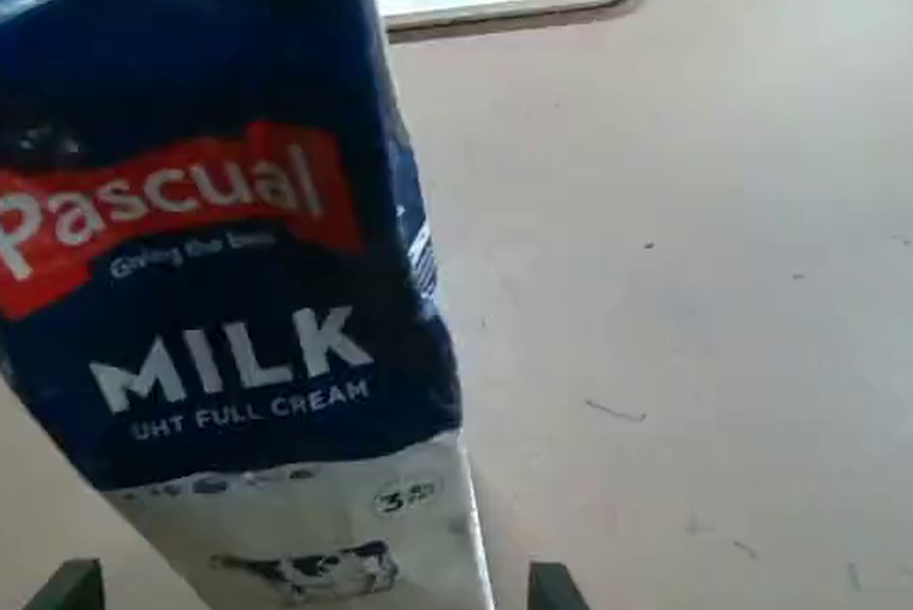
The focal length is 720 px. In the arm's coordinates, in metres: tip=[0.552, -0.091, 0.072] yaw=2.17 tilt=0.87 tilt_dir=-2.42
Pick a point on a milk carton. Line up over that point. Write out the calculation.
Milk carton: pixel (228, 295)
Spot straight below the gripper: (322, 569)
Offset right in the image ≈ 0.001 m
Offset up in the image ≈ 0.007 m
Image right, in the arm's axes = (cos(yaw), sin(yaw)) = (cos(2.17), sin(2.17)) = (-0.564, 0.826)
Image up, in the arm's axes = (-sin(yaw), cos(yaw)) = (-0.826, -0.564)
Move = offset right × image right + offset up × image up = 0.001 × (-0.564, 0.826) + 0.007 × (-0.826, -0.564) = (-0.006, -0.003) m
Goal = tip + move = (0.552, -0.091) + (-0.006, -0.003) = (0.546, -0.094) m
Distance to move = √((-0.006)² + (-0.003)²) = 0.007 m
Lined up to begin with (within 0.02 m)? 0.007 < 0.02, so yes
